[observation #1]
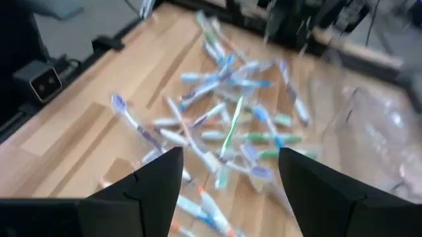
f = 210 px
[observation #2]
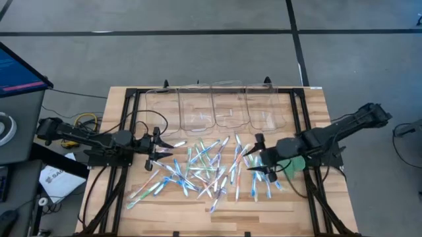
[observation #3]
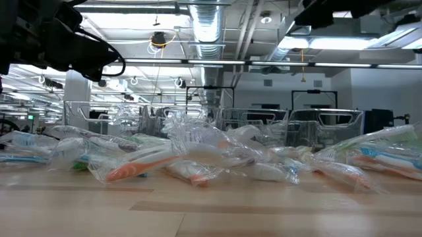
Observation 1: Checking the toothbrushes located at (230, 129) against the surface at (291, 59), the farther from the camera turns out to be the surface at (291, 59).
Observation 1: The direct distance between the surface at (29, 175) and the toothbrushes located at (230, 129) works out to 28 centimetres.
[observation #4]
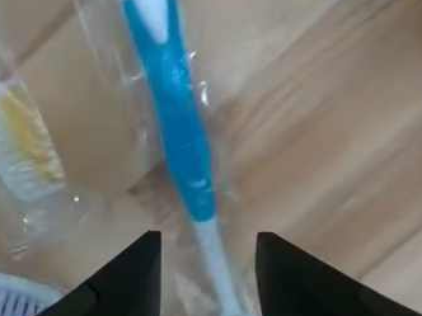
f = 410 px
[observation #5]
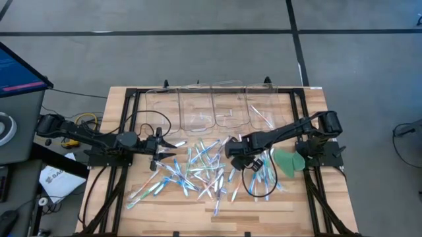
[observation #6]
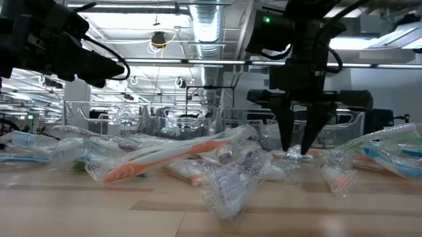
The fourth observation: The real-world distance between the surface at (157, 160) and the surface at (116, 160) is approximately 1 centimetre.
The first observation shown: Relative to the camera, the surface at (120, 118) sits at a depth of 34 centimetres.
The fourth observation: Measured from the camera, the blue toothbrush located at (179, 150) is 11 centimetres away.
